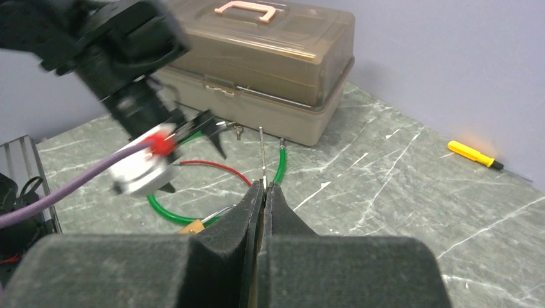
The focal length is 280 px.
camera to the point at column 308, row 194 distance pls Around 51.7 centimetres.
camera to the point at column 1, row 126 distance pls Around 60.6 centimetres.
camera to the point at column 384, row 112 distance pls Around 65.9 centimetres.
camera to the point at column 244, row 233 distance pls Around 7.9 centimetres.
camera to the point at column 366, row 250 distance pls Around 3.2 centimetres.
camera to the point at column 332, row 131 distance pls Around 62.3 centimetres.
